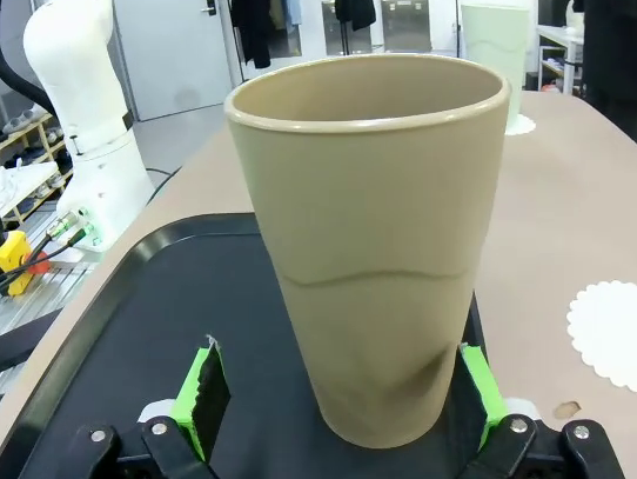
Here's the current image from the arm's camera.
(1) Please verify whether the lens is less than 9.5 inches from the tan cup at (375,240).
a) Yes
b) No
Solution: a) Yes
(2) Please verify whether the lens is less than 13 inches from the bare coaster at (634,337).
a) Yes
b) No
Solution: a) Yes
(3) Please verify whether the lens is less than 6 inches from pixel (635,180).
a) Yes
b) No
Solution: b) No
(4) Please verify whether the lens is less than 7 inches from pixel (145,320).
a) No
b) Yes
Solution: a) No
